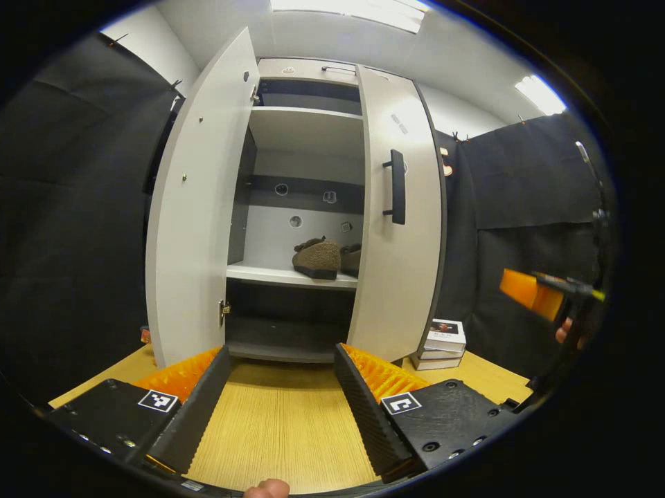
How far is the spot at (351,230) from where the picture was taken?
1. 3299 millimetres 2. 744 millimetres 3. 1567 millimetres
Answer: 2.
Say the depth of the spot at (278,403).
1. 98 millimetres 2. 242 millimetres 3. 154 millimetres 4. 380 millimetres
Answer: 4.
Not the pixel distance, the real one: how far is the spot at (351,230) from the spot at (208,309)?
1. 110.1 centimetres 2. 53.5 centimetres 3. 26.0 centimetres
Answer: 2.
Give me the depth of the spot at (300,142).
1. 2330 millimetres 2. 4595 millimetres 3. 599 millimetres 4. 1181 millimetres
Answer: 3.
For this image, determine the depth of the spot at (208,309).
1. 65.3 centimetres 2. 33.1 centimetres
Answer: 2.
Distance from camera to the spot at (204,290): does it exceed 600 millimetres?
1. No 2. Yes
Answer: 1.
